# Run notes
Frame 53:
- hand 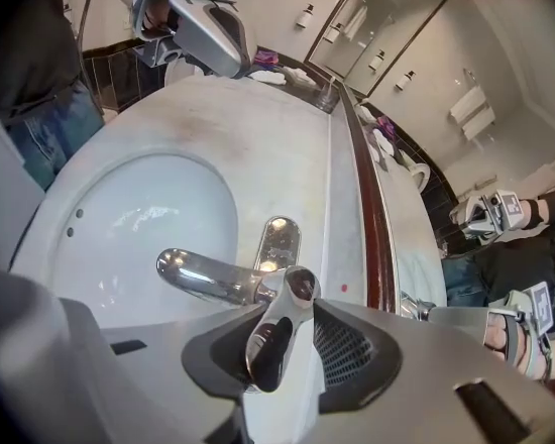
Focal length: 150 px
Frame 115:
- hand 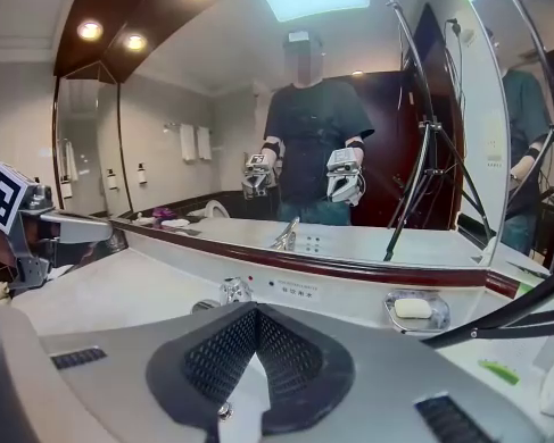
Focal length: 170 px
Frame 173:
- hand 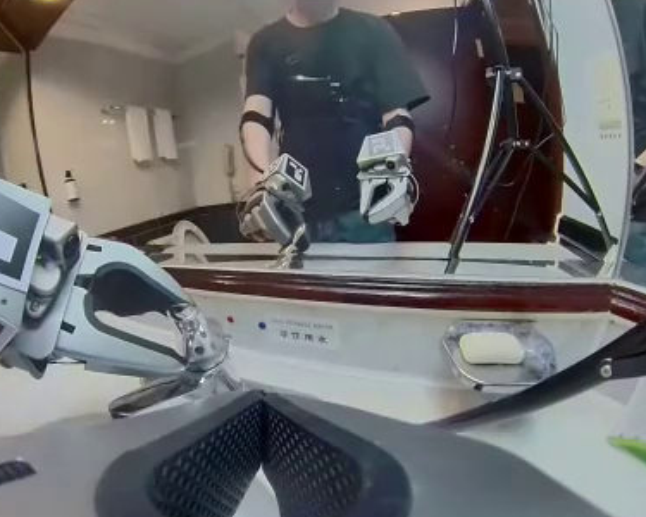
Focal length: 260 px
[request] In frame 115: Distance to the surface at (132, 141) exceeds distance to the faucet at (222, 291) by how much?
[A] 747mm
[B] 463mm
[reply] [A]
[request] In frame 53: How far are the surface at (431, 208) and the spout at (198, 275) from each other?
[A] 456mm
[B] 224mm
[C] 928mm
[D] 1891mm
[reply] [D]
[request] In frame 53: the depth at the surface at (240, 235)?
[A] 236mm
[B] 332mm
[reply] [A]
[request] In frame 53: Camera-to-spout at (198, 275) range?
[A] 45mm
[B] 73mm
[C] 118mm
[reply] [C]
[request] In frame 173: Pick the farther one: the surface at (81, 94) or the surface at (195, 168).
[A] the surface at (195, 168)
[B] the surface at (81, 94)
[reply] [A]
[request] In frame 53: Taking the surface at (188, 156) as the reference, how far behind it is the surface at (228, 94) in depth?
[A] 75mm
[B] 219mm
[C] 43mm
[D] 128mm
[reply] [D]
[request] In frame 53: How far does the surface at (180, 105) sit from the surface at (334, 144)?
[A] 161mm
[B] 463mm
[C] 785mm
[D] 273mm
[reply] [B]
